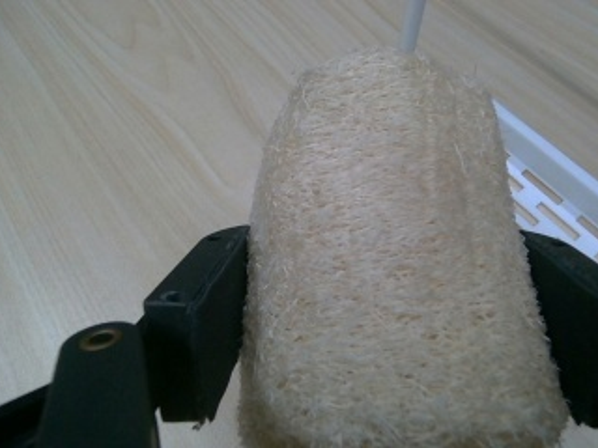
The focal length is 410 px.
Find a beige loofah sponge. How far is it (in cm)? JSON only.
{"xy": [393, 271], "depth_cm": 7.2}
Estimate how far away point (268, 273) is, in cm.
8.1
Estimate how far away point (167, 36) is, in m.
0.23
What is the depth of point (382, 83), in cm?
9.4
